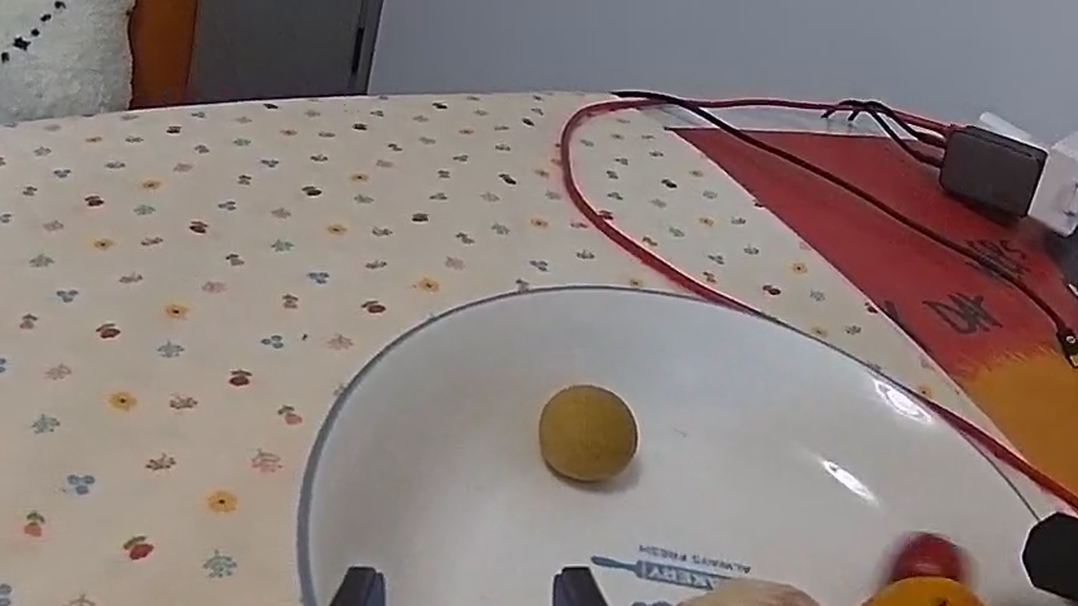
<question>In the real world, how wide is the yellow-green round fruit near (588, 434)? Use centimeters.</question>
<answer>It measures about 2.7 centimeters.</answer>
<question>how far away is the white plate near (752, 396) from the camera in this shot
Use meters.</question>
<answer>About 0.283 meters from the camera.</answer>
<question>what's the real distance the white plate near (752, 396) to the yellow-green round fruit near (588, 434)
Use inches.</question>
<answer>2.5 inches</answer>
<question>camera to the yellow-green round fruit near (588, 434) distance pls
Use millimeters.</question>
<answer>Maybe 252 millimeters.</answer>
